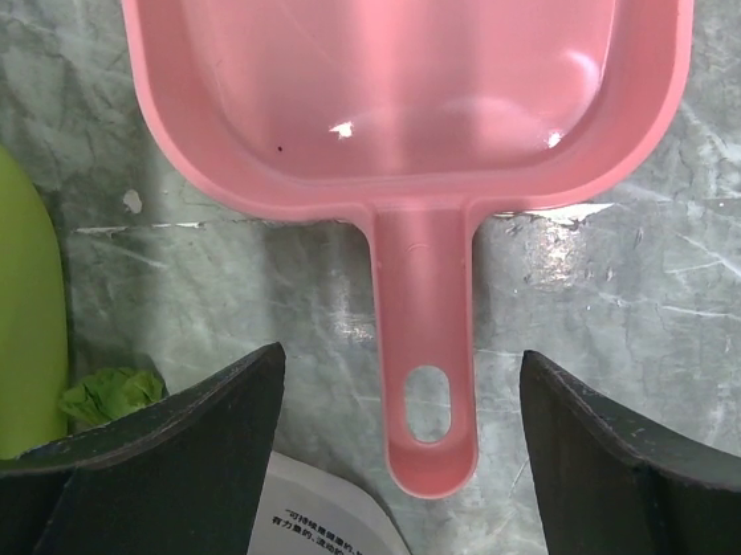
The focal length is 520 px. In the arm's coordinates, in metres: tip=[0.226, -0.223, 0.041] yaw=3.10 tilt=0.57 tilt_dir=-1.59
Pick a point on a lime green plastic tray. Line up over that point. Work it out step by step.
Lime green plastic tray: pixel (33, 329)
Going straight down, the gripper lands at: (401, 361)
Offset right in the picture ≈ -0.102 m
Offset up in the picture ≈ 0.011 m
Picture right, in the arm's axes = (cos(yaw), sin(yaw)) = (cos(3.10), sin(3.10)) = (-0.999, 0.042)
Picture up, in the arm's axes = (-sin(yaw), cos(yaw)) = (-0.042, -0.999)
Move = offset right · picture right + offset up · picture up = -0.102 · (-0.999, 0.042) + 0.011 · (-0.042, -0.999) = (0.101, -0.015) m
New position = tip + move = (0.226, -0.223) + (0.101, -0.015) = (0.327, -0.238) m
Distance to move = √(0.101² + (-0.015)²) = 0.102 m
Lined up before moving (within 0.02 m)? 0.102 ≥ 0.02, so no
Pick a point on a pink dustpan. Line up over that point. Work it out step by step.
Pink dustpan: pixel (407, 110)
Going straight down, the gripper lands at: (401, 361)
Offset right in the picture ≈ 0.001 m
Offset up in the picture ≈ 0.069 m
Picture right, in the arm's axes = (cos(yaw), sin(yaw)) = (cos(3.10), sin(3.10)) = (-0.999, 0.042)
Picture up, in the arm's axes = (-sin(yaw), cos(yaw)) = (-0.042, -0.999)
Move = offset right · picture right + offset up · picture up = 0.001 · (-0.999, 0.042) + 0.069 · (-0.042, -0.999) = (-0.004, -0.069) m
New position = tip + move = (0.226, -0.223) + (-0.004, -0.069) = (0.222, -0.292) m
Distance to move = √((-0.004)² + (-0.069)²) = 0.069 m
Lined up before moving (within 0.02 m)? 0.069 ≥ 0.02, so no
